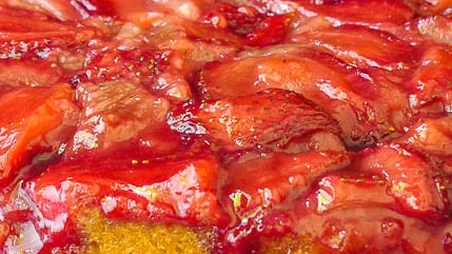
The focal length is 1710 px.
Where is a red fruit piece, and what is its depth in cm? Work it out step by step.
Pixel: (317, 85)
Opposite edges: (208, 64), (408, 111)
Apparent span = sqrt((408 - 208)**2 + (111 - 64)**2) = 205 px
True span ~ 5.2 cm
Depth = focal length * true span / apparent span = 1710 * 5.2 / 205 = 43.4 cm
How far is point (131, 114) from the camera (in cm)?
42.4
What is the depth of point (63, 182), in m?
0.413
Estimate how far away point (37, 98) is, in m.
0.430
